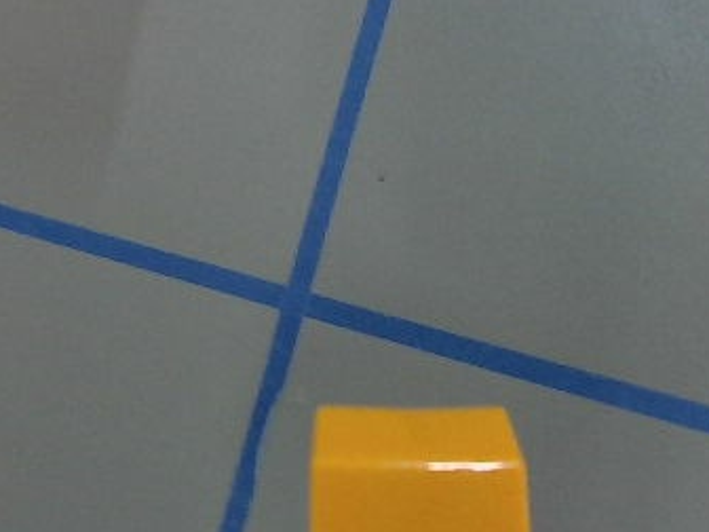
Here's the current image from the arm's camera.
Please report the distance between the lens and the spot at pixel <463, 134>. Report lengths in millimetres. ~390 mm.
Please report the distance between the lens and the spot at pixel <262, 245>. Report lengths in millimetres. ~401 mm.
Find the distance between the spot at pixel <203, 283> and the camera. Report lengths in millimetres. ~404 mm.
